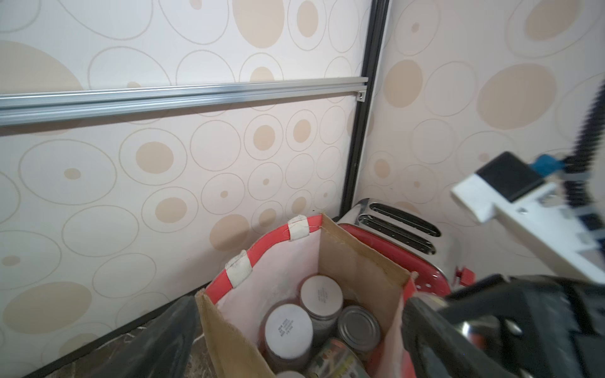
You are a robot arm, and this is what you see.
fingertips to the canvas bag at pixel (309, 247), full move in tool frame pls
2.0 centimetres right, 20.1 centimetres down and 26.5 centimetres forward
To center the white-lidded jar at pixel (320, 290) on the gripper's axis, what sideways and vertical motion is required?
4.1 centimetres right and 27.6 centimetres down
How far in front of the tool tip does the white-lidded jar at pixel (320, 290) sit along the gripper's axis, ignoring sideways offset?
23.1 centimetres
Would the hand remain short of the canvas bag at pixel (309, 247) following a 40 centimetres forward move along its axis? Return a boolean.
false
